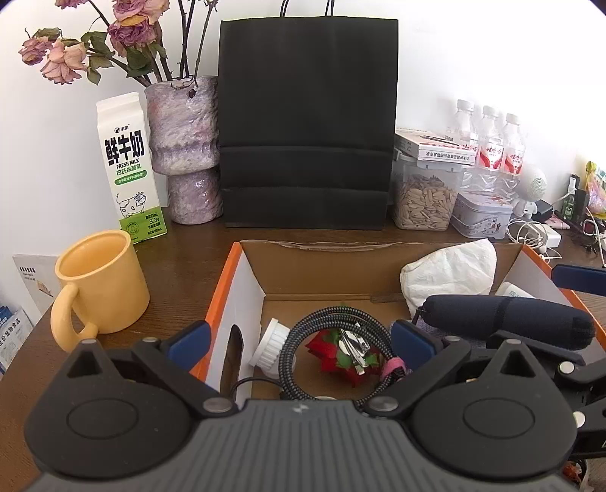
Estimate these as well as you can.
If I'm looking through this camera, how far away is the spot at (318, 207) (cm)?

About 43.1 centimeters.

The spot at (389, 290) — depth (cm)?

About 29.3 centimeters.

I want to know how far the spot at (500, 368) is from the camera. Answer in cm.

About 6.3 centimeters.

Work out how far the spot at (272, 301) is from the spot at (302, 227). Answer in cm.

About 18.2 centimeters.

